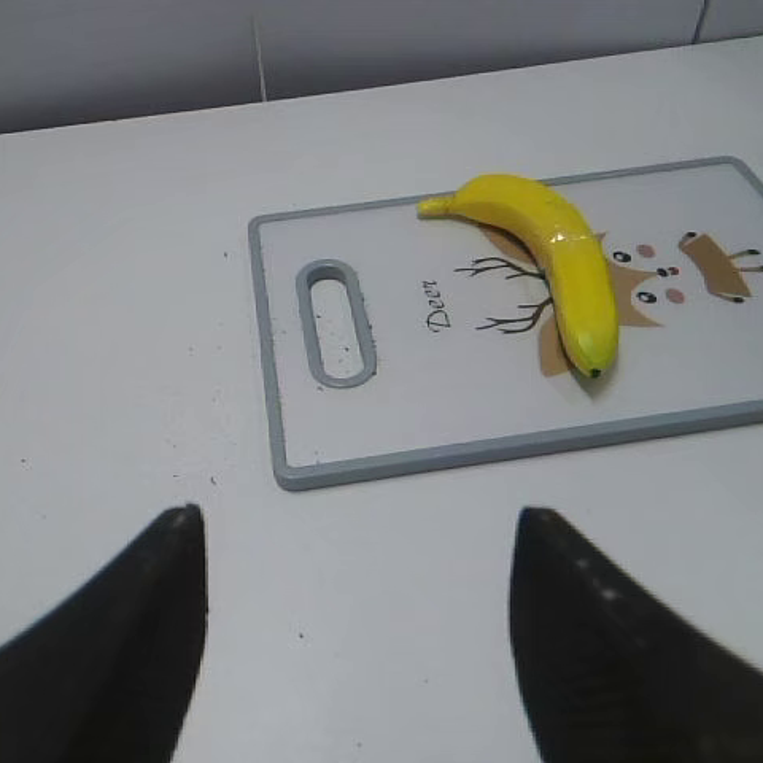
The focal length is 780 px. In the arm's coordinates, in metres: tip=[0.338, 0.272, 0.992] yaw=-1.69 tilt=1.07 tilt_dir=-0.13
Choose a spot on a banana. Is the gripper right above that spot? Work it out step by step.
Banana: at (523, 207)
Where the gripper would land: below the picture
Error right in the picture: about 0.117 m
Error up in the picture: about 0.352 m
Picture right, in the arm's axes = (cos(yaw), sin(yaw)) = (cos(-1.69), sin(-1.69)) = (-0.119, -0.993)
Picture up, in the arm's axes = (-sin(yaw), cos(yaw)) = (0.993, -0.119)
Move = error right * picture right + error up * picture up = 0.117 * (-0.119, -0.993) + 0.352 * (0.993, -0.119) = (0.336, -0.158) m
Target = tip + move = (0.338, 0.272) + (0.336, -0.158) = (0.674, 0.114) m
Length of the move = sqrt(0.336^2 + (-0.158)^2) = 0.371 m
Lined up (within 0.02 m)? 0.371 >= 0.02, so no
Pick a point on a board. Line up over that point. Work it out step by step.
Board: at (431, 366)
Where the gripper would land: below the picture
Error right in the picture: about 0.053 m
Error up in the picture: about 0.243 m
Picture right, in the arm's axes = (cos(yaw), sin(yaw)) = (cos(-1.69), sin(-1.69)) = (-0.119, -0.993)
Picture up, in the arm's axes = (-sin(yaw), cos(yaw)) = (0.993, -0.119)
Move = error right * picture right + error up * picture up = 0.053 * (-0.119, -0.993) + 0.243 * (0.993, -0.119) = (0.235, -0.082) m
Target = tip + move = (0.338, 0.272) + (0.235, -0.082) = (0.573, 0.190) m
Length of the move = sqrt(0.235^2 + (-0.082)^2) = 0.249 m
Lined up to begin with (within 0.02 m)? 0.249 >= 0.02, so no
